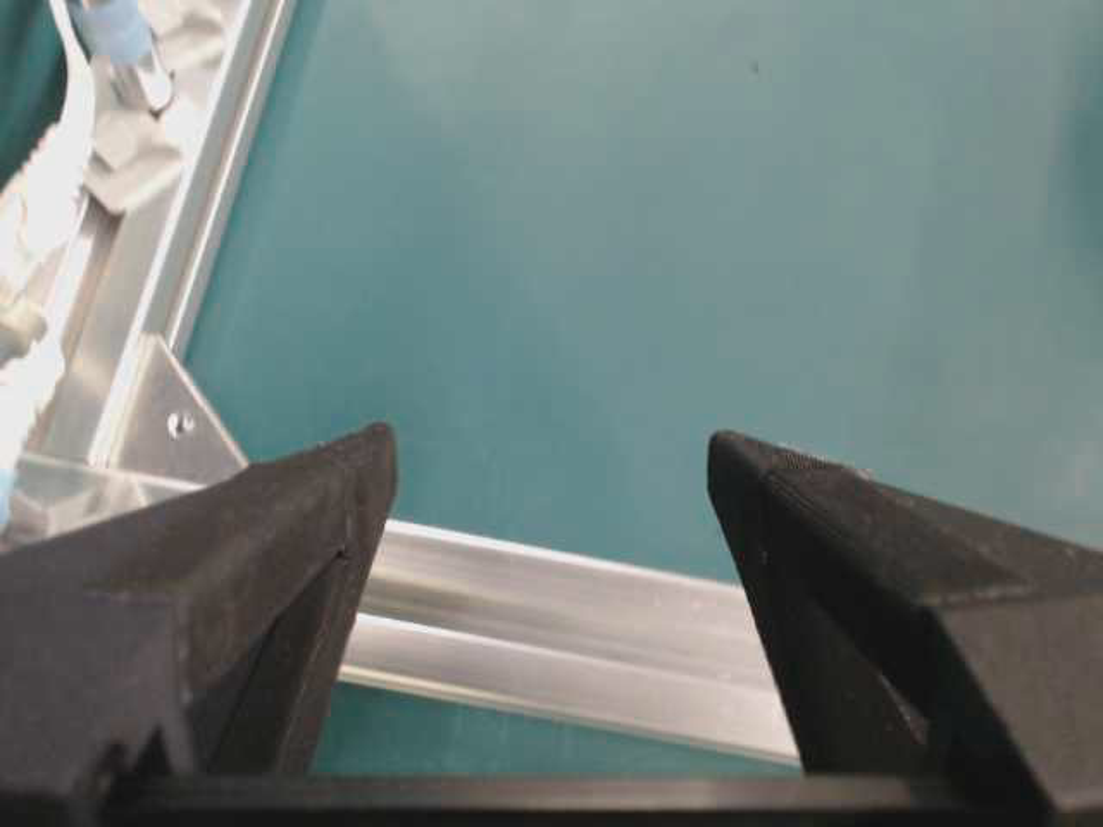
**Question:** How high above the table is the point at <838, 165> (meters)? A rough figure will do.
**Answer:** 0.00 m

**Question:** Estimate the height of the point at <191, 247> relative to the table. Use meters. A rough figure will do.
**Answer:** 0.02 m

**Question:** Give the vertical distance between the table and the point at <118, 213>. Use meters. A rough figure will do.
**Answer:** 0.03 m

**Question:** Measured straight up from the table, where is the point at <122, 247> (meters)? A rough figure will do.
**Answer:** 0.03 m

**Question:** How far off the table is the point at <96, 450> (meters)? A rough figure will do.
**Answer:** 0.03 m

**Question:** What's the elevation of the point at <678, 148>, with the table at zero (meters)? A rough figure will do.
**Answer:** 0.00 m

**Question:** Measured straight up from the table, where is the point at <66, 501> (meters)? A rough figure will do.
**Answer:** 0.03 m

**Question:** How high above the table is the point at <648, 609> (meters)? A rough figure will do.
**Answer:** 0.03 m

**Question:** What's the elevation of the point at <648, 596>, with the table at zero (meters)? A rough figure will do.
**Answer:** 0.03 m

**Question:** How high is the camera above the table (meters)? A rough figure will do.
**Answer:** 0.24 m

